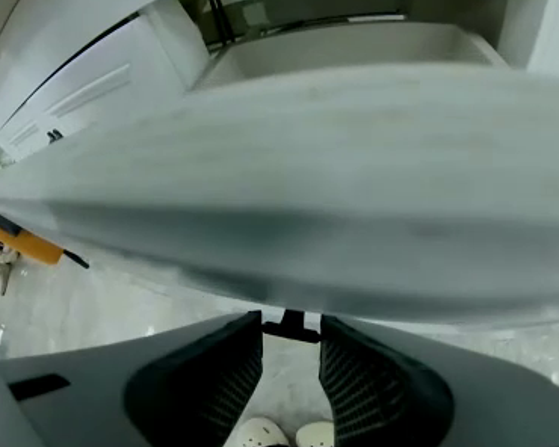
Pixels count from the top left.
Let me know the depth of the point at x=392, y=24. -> 0.146 m.
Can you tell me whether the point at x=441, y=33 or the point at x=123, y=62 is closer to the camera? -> The point at x=441, y=33.
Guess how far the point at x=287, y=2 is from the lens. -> 0.396 m.
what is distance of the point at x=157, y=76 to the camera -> 0.173 m.
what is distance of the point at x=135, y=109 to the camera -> 0.214 m.
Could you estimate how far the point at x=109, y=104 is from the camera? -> 0.212 m.
